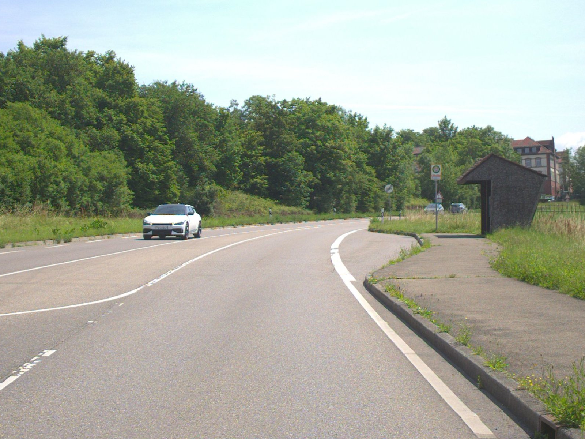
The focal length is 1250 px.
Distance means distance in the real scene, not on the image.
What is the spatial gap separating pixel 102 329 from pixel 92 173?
5901cm

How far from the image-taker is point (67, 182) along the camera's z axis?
6986cm

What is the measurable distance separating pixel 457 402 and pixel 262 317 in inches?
280

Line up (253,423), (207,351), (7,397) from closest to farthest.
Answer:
1. (253,423)
2. (7,397)
3. (207,351)

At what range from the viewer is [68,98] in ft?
258

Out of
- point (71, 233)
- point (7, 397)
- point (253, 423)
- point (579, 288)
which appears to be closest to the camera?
point (253, 423)

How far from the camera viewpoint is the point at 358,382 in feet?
34.6

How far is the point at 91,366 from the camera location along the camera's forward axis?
11.6m

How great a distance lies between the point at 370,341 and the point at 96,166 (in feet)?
206

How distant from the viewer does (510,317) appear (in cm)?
1459

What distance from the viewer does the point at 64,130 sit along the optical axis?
74.6 metres

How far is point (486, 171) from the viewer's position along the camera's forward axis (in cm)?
4712

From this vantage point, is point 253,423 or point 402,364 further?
point 402,364

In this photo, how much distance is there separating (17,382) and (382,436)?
3.82m

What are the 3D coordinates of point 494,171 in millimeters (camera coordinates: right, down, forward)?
(7569, -1773, 47100)

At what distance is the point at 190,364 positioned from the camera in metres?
11.7

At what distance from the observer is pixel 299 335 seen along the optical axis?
563 inches

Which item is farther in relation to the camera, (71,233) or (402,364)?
(71,233)

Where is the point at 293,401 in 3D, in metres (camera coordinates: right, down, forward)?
(0.01, 1.39, 9.64)

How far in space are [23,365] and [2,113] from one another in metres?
61.7

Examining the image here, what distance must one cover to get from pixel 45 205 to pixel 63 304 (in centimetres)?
5137

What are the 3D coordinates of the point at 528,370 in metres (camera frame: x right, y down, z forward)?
(1.90, 1.21, 10.14)
